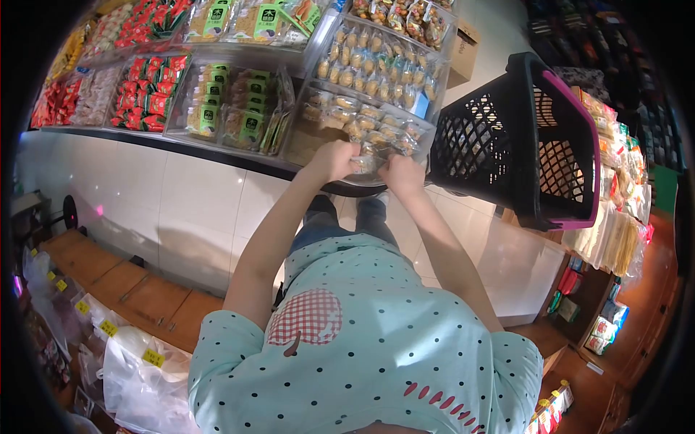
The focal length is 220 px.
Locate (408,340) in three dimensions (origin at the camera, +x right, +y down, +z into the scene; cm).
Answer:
(5.2, 10.6, 18.4)

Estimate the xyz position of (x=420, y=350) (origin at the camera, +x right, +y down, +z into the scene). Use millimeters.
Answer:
(63, 115, 178)

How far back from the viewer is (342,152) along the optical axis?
0.38m

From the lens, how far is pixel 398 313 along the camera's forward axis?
203 mm

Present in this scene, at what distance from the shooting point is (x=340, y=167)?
0.38m

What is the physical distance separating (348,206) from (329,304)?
1.19 meters

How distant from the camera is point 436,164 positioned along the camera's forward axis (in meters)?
0.68

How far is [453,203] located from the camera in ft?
5.19

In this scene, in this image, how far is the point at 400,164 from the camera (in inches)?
15.51

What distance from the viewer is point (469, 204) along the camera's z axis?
161.8 centimetres

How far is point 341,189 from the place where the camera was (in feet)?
1.89

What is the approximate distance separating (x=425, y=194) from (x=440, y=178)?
33.5 centimetres

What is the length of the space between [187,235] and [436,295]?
4.886 feet

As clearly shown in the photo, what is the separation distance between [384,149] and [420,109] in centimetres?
13.8

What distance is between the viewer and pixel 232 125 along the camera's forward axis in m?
0.41

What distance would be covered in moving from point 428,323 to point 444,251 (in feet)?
0.58

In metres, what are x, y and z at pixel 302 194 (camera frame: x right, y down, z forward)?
(-0.079, -0.050, 0.347)

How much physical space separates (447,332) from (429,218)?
0.21 m
